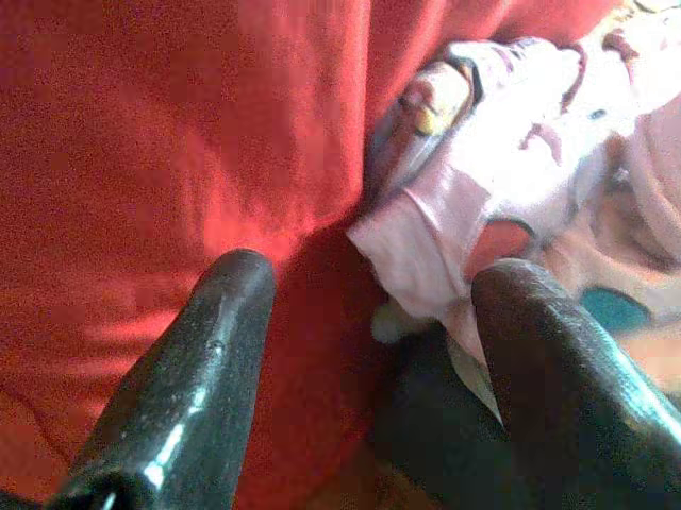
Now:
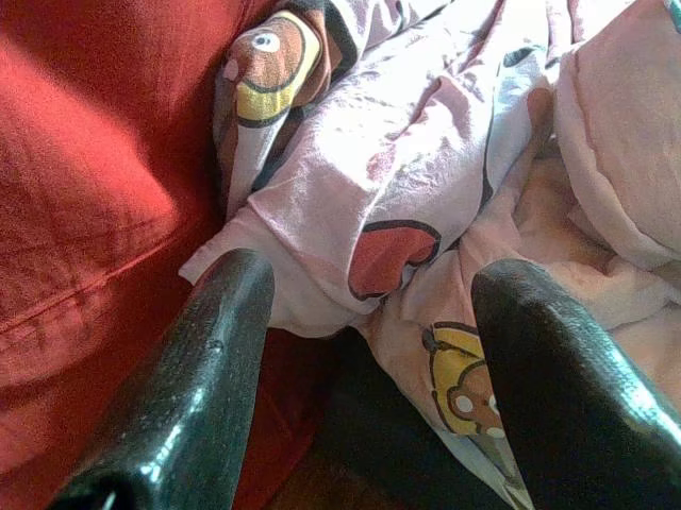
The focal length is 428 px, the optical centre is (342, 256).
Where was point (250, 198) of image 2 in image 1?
[406, 188]
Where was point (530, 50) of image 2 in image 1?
[605, 111]
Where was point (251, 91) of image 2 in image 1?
[430, 114]
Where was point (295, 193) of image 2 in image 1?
[440, 188]
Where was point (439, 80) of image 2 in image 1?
[540, 126]
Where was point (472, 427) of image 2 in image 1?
hidden
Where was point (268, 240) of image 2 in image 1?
[417, 220]
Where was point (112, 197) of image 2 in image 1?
[351, 166]
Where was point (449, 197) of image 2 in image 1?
[545, 207]
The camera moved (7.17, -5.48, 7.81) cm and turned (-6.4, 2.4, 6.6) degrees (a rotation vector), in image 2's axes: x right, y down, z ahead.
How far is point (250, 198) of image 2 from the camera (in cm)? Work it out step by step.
In image 1: (406, 188)
Lens distortion: small
With the camera's turn undone = (406, 188) rotated by (6.4, -2.4, -6.6) degrees = (378, 132)
Disparity in x = 378 - 250 = 128 px
Pixels from centre = 378 - 342 = 36 px
Depth = (focal length * move right - pixels from centre * move ahead) / disparity = (428 * 7.17 - 36 * 7.81) / 128 = (3068.76 - 281.16) / 128 = 2787.6 / 128 = 21.8 cm
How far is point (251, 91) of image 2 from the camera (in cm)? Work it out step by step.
In image 1: (430, 114)
Lens distortion: small
With the camera's turn undone = (430, 114) rotated by (6.4, -2.4, -6.6) degrees = (395, 51)
Disparity in x = 395 - 251 = 144 px
Pixels from centre = 395 - 342 = 53 px
Depth = (focal length * move right - pixels from centre * move ahead) / disparity = (428 * 7.17 - 53 * 7.81) / 144 = (3068.76 - 413.93) / 144 = 2654.83 / 144 = 18.4 cm
